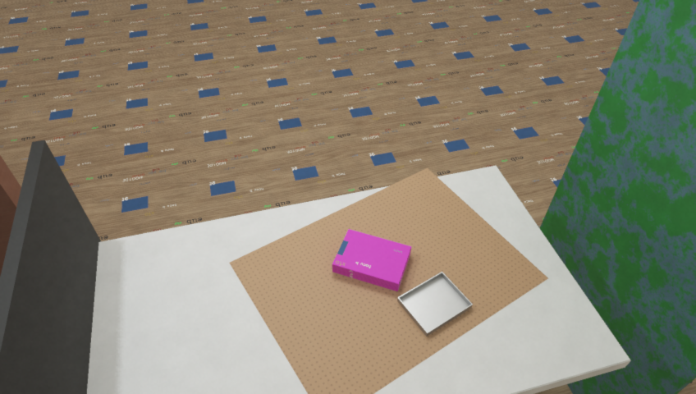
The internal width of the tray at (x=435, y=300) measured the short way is 8.4 cm.
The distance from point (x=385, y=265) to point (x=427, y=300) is 10.2 cm.
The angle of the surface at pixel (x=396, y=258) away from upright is 90°.
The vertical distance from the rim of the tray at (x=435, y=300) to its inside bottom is 1.1 cm.
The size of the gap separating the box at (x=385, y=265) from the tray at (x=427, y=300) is 1.6 cm.
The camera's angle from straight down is 43°.
